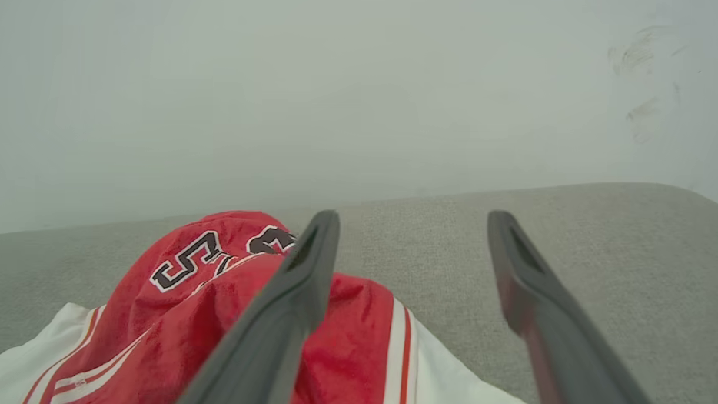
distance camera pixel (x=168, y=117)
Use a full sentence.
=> The range from the camera to pixel (x=168, y=117) is 63.3 cm.
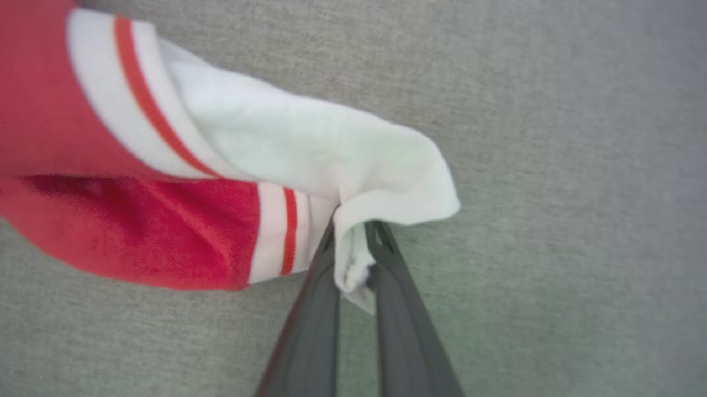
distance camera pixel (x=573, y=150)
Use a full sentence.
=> The range from the camera to pixel (x=573, y=150) is 11.7 cm.
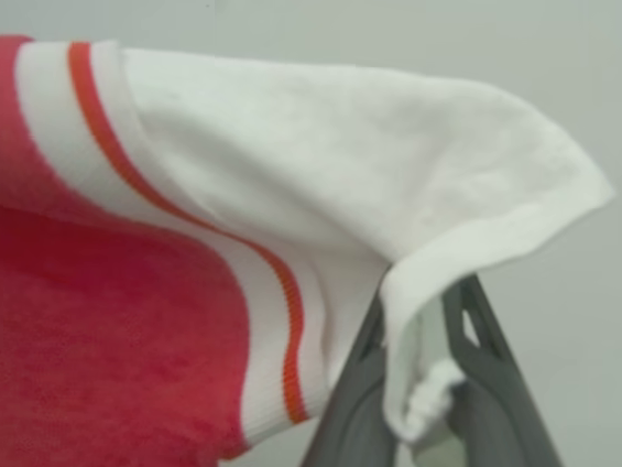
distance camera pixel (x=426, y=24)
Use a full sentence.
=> The range from the camera to pixel (x=426, y=24) is 53.9 cm.
